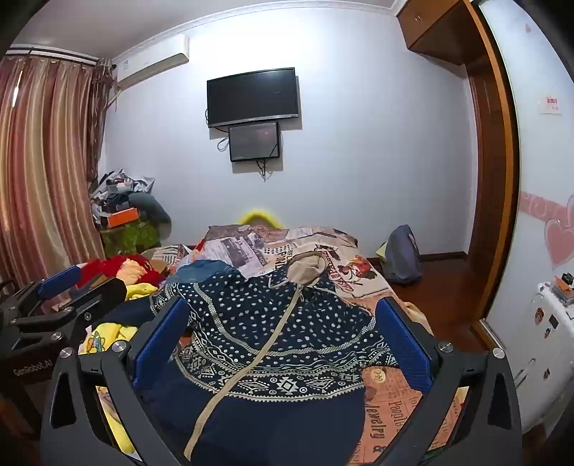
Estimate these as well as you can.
| the spot at pixel <281, 163> camera distance | 6 feet |
| sensor-to-spot at pixel <230, 143> distance | 5 feet |
| sensor-to-spot at pixel <374, 242> distance | 6 feet |
| true distance the spot at pixel <287, 327> to the spot at pixel <230, 143> | 5 feet |
| d(the spot at pixel <357, 394>, the spot at pixel <374, 242>) | 6 feet |
| more distant: the spot at pixel <405, 408> or the spot at pixel <128, 116> | the spot at pixel <128, 116> |
